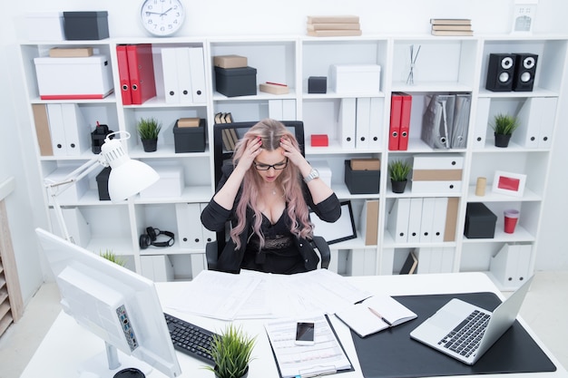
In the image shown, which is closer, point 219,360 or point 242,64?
point 219,360

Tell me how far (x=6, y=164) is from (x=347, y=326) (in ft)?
8.63

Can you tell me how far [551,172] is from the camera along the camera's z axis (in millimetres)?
3822

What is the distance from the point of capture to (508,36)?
129 inches

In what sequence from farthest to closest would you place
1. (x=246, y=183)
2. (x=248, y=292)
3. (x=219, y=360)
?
(x=246, y=183)
(x=248, y=292)
(x=219, y=360)

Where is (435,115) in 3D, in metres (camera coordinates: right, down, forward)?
(1.00, -0.49, 3.41)

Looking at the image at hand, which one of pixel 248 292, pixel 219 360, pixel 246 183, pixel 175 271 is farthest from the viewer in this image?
pixel 175 271

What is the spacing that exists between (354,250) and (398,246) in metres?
0.32

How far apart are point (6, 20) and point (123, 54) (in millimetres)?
867

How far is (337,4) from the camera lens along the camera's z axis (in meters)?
3.44

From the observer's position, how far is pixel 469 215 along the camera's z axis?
369cm

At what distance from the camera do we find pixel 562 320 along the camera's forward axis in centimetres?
342

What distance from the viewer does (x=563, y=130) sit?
146 inches

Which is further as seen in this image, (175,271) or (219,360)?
(175,271)

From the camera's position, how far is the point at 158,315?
140cm

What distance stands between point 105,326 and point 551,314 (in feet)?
10.1

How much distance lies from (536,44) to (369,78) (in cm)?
125

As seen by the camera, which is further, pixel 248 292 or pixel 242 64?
pixel 242 64

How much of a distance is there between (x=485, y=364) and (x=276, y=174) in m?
1.21

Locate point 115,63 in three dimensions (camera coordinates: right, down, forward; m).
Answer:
(-1.05, -0.78, 3.21)

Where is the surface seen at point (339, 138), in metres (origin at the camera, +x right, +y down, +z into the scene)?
(0.39, -0.35, 3.60)

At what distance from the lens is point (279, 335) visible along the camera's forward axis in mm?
1862

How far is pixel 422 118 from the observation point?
370 centimetres
